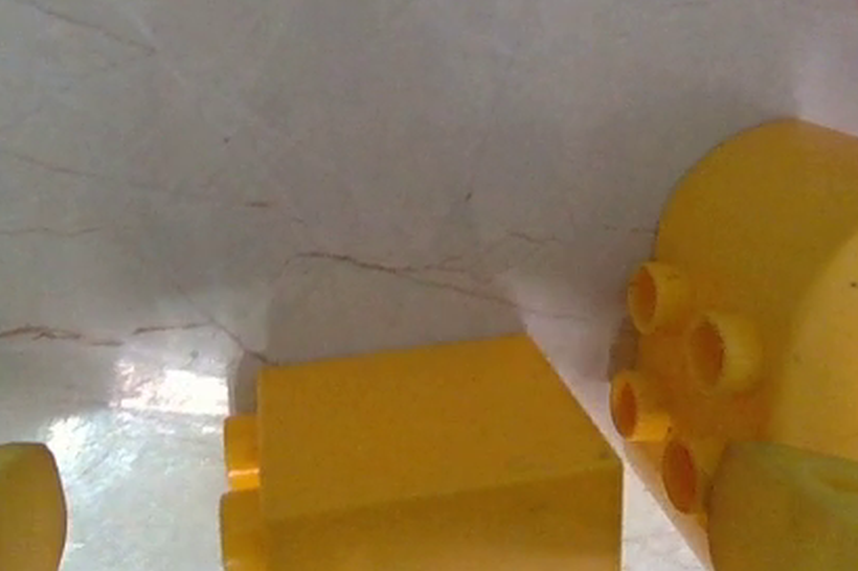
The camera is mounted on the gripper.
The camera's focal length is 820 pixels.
How much do the fingers need to go left or right to get in line with the yellow brick, in mm? Leave out the unit. Positive means right.
Answer: +4
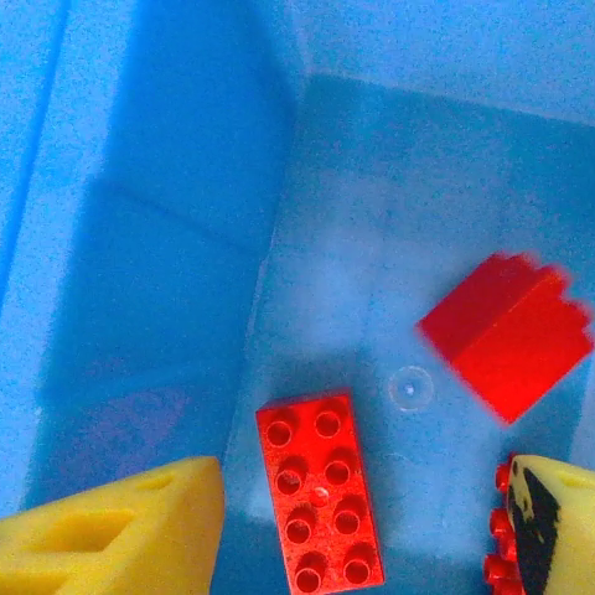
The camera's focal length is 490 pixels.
How much do the fingers need to go left or right to get in line with the flat red brick at (320, 495), in mm? Leave out the unit. Count right as positive.
Answer: -14
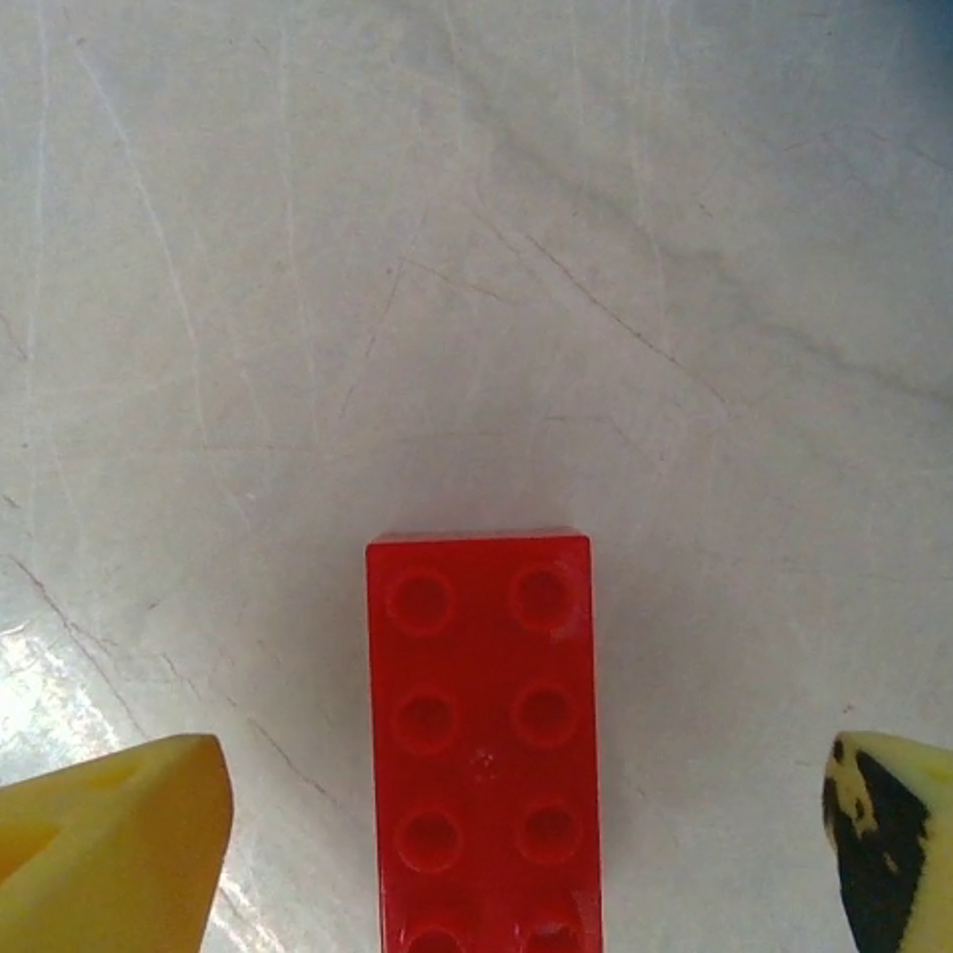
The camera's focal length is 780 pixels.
How much do the fingers need to go left or right to get in line with the single red brick at (479, 735), in mm? Leave out the unit. Count right as positive.
Answer: -6
